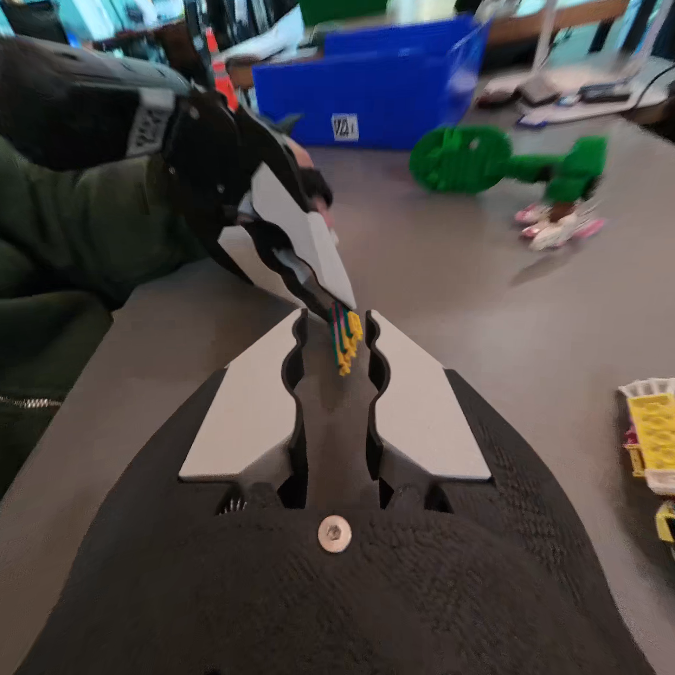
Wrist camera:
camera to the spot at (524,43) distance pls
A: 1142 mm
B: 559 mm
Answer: B
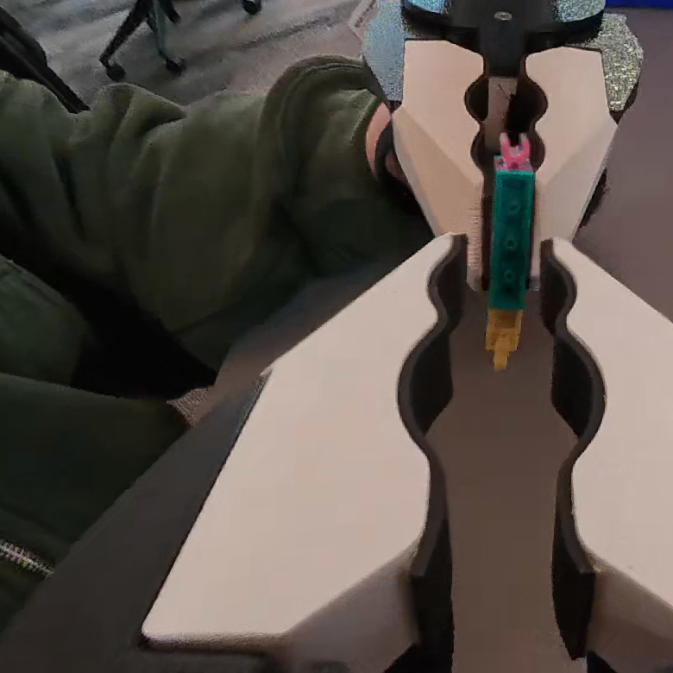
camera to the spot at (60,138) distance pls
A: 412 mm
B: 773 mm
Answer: A
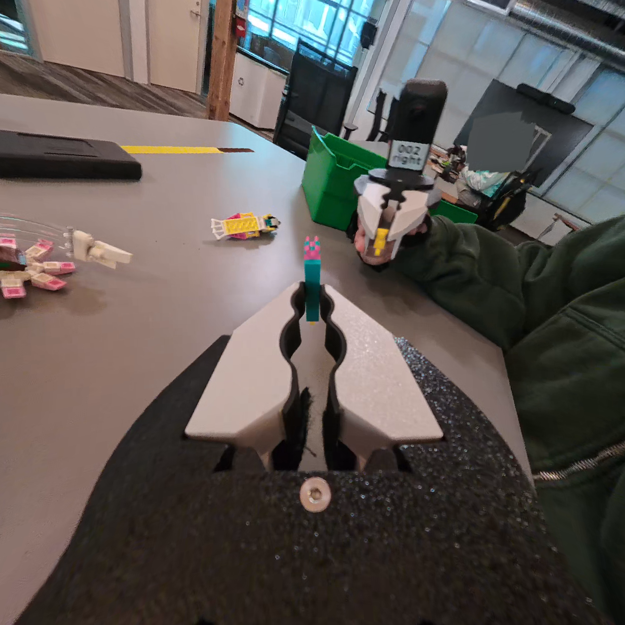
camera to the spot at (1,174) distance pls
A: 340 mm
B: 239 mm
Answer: B
